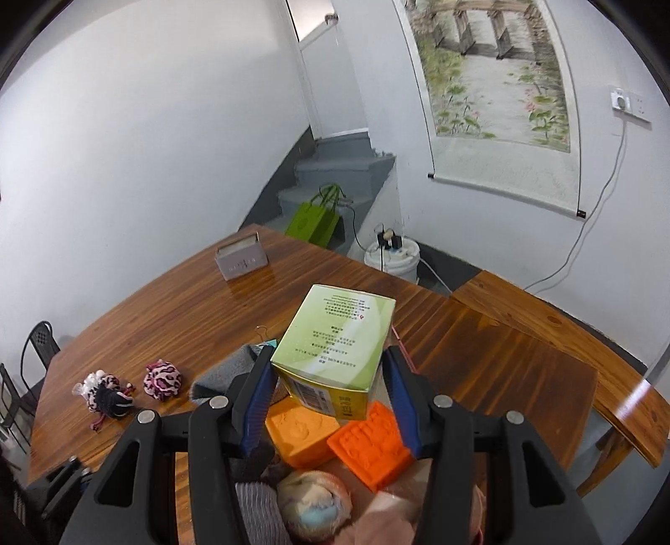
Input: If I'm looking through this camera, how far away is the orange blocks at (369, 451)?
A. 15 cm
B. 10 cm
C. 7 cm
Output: A
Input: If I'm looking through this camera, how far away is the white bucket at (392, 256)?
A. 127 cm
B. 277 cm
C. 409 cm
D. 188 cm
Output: A
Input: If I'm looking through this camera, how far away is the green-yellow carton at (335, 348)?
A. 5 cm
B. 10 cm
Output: B
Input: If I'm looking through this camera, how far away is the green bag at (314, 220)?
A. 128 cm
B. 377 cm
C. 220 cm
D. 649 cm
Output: A
